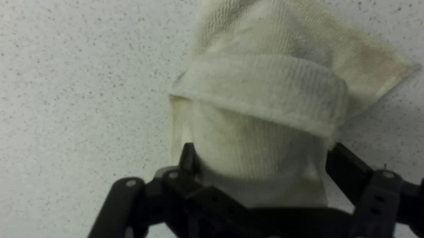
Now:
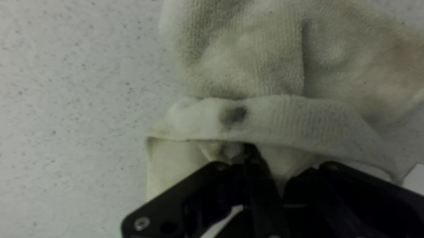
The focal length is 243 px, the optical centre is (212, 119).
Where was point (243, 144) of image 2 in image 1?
moved
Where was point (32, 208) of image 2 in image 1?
out of view
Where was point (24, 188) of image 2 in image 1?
out of view
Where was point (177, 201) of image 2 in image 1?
on the gripper
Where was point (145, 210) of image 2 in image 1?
on the gripper
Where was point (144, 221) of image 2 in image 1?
on the gripper
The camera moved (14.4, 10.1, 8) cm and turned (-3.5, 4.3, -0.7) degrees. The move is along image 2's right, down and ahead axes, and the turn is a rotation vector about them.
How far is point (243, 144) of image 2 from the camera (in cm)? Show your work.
Match in image 1: it moved, so can't triangulate
Depth ≈ 14.9 cm
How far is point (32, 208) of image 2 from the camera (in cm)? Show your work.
Match in image 1: out of view, so can't triangulate
Depth ≈ 22.2 cm
